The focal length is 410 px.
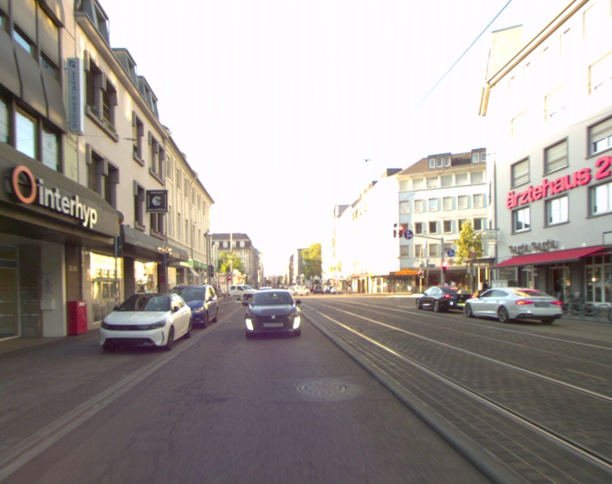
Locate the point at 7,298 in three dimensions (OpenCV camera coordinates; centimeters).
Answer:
(-1019, 190, 1274)

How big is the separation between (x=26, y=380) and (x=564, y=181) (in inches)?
1060

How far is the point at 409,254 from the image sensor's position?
57.9 m

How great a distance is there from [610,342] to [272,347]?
9.05 metres

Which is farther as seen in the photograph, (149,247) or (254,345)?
(149,247)

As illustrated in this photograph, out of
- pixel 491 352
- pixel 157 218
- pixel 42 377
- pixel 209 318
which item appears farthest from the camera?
pixel 157 218

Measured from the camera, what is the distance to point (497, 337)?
1175cm

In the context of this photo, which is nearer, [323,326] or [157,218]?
[323,326]

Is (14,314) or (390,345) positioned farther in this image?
(14,314)

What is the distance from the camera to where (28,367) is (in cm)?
794

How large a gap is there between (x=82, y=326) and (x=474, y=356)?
11761 millimetres

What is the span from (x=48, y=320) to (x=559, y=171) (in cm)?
2677

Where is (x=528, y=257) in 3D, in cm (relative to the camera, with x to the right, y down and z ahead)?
(1366, 117, 2681)

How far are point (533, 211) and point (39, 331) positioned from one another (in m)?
27.8

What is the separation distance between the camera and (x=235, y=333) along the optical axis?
14375mm

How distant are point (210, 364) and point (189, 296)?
961 centimetres

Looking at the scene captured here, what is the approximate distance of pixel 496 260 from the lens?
31.3 metres

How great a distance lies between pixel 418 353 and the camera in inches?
356

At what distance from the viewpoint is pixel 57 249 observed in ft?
40.7

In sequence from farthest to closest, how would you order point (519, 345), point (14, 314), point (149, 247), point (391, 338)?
1. point (149, 247)
2. point (14, 314)
3. point (391, 338)
4. point (519, 345)

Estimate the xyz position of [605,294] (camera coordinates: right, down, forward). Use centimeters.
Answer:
(1483, 277, 2166)

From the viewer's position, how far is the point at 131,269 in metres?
18.9

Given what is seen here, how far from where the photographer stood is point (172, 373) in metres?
7.74
